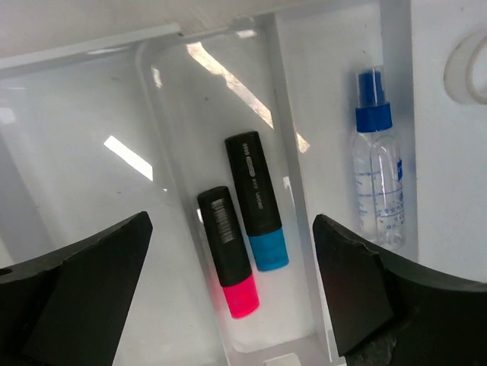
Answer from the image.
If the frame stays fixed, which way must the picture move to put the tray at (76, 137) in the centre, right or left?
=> right
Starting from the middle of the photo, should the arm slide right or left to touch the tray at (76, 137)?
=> left
